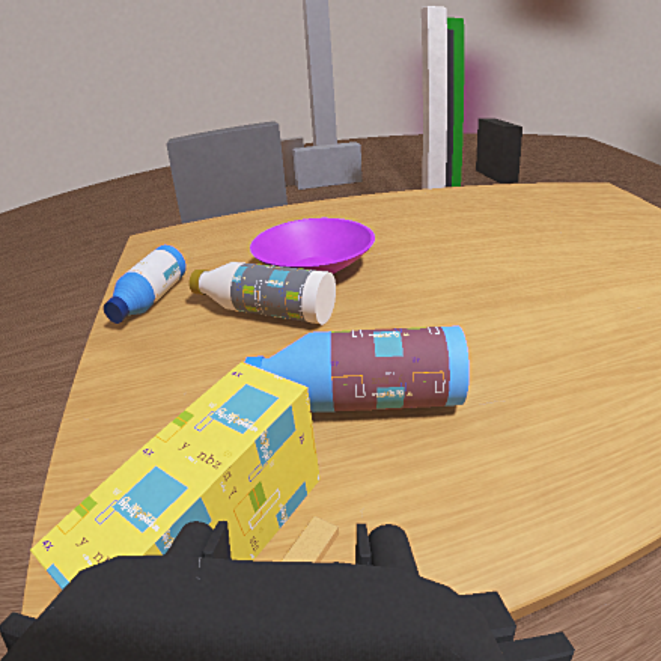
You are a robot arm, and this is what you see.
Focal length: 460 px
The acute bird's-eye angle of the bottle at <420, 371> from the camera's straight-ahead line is 87 deg.
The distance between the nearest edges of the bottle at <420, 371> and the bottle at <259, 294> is 69 mm.
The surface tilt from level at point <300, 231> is 44 deg.
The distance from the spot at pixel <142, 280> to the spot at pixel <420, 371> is 354 mm.
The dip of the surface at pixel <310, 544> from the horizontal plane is 0 deg.
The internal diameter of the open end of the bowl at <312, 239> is 149 mm.
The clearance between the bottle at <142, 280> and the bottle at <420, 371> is 207 mm.
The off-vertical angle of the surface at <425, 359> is 50 deg.
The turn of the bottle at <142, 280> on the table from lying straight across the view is 74 deg.
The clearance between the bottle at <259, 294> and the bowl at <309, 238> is 8 mm.
